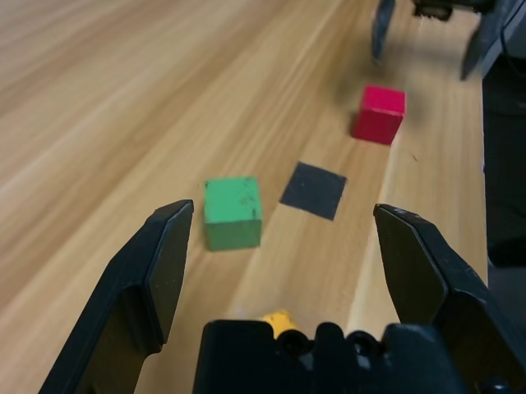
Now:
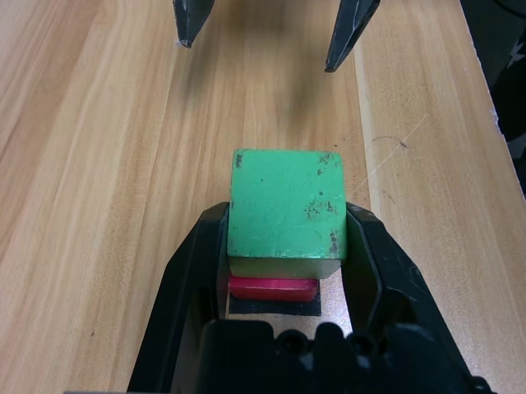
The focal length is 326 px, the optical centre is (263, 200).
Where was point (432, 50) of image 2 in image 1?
[453, 118]
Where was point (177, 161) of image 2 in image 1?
[271, 127]
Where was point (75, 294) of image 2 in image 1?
[196, 170]
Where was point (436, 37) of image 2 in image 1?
[458, 112]
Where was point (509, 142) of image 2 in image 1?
[487, 178]
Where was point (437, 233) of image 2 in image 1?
[420, 207]
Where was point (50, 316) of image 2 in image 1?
[180, 175]
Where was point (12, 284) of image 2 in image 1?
[163, 156]
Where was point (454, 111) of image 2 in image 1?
[456, 152]
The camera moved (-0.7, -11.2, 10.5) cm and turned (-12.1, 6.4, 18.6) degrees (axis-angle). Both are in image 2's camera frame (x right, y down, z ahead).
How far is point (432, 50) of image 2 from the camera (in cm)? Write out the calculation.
Same point in image 1: (453, 118)
Lens distortion: small
With the camera's turn undone = (453, 118) rotated by (12.1, -6.4, -18.6) degrees = (375, -8)
Disparity in y = -8 − 50 = -58 px
Pixels from centre = -8 − 200 = -208 px
Depth = (focal length × move down − pixels from centre × move ahead) / disparity = (326 × (-11.2) − (-208) × 10.5) / (-58) = (-3651.2 − (-2184)) / (-58) = -1467.2 / (-58) = 25.3 cm
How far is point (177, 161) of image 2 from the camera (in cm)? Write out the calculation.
Same point in image 1: (271, 127)
Lens distortion: small
With the camera's turn undone = (271, 127) rotated by (12.1, -6.4, -18.6) degrees = (197, 58)
Disparity in y = 58 − 161 = -103 px
Pixels from centre = 58 − 200 = -142 px
Depth = (focal length × move down − pixels from centre × move ahead) / disparity = (326 × (-11.2) − (-142) × 10.5) / (-103) = (-3651.2 − (-1491)) / (-103) = -2160.2 / (-103) = 21.0 cm
